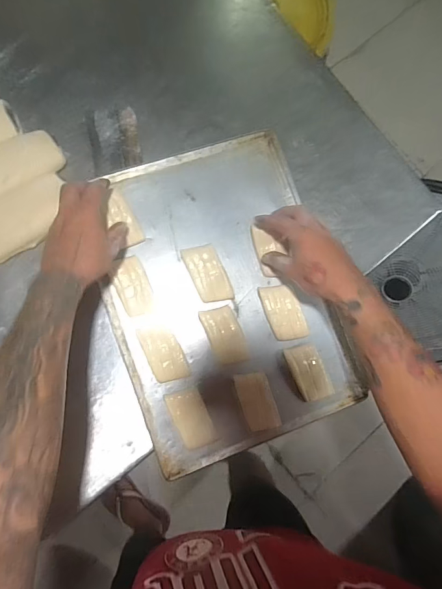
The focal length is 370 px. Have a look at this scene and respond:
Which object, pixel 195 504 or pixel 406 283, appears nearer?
pixel 406 283

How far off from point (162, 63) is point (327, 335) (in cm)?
52.6

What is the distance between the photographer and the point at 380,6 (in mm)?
1709

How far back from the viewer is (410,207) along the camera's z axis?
0.614 metres

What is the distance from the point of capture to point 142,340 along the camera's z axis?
1.764ft

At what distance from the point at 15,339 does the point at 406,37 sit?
2.139 m

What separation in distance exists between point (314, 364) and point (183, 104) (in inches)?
18.45

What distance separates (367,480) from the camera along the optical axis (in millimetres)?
1270

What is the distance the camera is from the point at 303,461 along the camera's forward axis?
1330 mm

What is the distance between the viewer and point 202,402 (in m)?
0.548

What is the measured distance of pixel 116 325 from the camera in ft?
1.785

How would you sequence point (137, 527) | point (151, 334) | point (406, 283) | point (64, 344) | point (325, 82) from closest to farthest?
point (64, 344) → point (151, 334) → point (325, 82) → point (406, 283) → point (137, 527)

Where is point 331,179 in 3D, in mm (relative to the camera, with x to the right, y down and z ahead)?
(185, -192, 620)

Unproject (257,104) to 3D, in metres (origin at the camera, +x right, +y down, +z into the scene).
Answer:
(0.059, -0.311, 0.607)

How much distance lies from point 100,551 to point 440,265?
4.350ft

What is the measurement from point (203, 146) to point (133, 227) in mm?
174

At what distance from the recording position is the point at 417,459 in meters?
0.378

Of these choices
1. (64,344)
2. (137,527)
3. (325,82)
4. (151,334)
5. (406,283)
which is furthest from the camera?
(137,527)

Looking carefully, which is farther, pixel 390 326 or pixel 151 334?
pixel 151 334

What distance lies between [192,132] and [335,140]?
0.790 feet

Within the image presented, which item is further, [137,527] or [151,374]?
[137,527]

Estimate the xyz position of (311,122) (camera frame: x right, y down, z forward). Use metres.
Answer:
(0.150, -0.286, 0.615)

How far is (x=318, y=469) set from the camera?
1.318 metres
